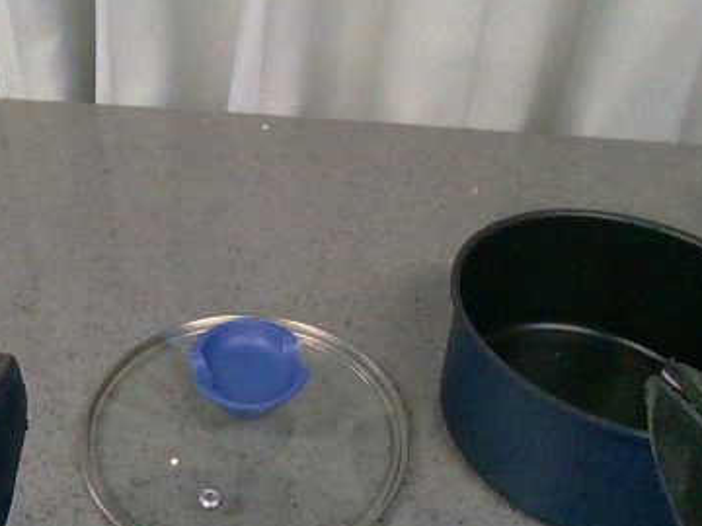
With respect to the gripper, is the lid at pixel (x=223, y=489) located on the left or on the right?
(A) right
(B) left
B

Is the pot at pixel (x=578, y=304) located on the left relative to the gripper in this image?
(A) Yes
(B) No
B

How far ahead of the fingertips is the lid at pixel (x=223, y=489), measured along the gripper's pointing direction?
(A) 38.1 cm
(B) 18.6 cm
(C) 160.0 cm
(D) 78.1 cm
B

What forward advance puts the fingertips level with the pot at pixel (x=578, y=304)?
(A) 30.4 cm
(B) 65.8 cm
A

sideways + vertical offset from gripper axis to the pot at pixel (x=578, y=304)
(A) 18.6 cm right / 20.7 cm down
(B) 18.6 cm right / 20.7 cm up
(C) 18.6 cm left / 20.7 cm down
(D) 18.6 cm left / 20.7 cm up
A

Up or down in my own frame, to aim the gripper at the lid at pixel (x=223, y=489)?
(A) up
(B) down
B

